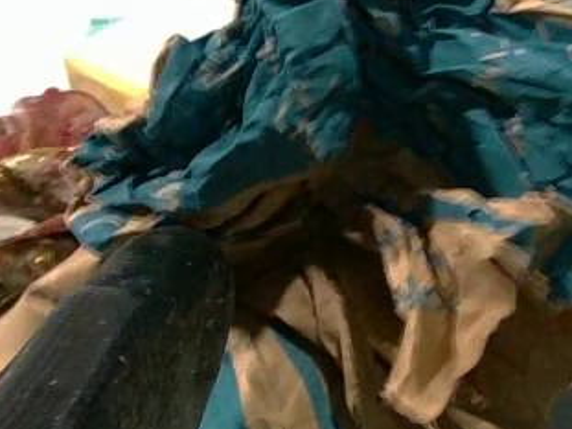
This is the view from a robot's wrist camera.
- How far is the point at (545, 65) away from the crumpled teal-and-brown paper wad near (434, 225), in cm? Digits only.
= 2.3
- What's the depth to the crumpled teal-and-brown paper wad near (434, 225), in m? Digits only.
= 0.090
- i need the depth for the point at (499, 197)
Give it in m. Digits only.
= 0.088
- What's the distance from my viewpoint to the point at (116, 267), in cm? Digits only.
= 9.2
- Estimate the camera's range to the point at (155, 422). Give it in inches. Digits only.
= 3.1
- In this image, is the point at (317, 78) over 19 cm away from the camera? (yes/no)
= no
